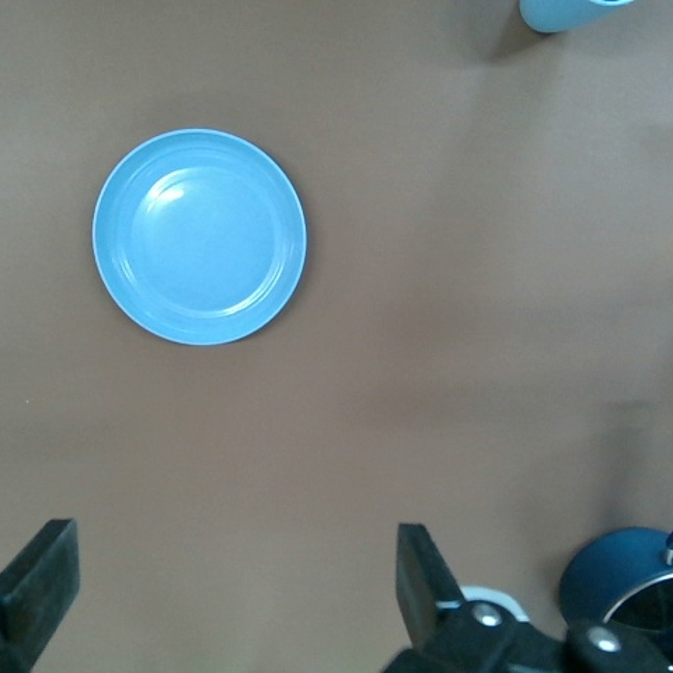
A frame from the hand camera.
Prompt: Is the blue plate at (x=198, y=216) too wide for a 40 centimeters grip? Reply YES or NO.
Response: NO

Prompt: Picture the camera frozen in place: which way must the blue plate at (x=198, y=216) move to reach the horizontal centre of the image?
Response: right

